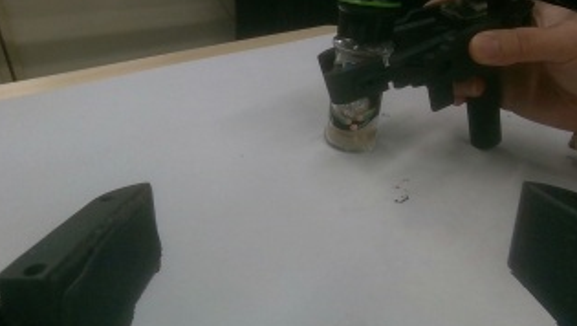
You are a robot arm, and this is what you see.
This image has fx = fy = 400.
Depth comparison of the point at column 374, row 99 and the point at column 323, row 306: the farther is the point at column 374, row 99.
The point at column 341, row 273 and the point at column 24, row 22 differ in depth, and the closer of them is the point at column 341, row 273.
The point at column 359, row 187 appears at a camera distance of 26 centimetres.
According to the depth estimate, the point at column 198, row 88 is 39 centimetres from the camera.
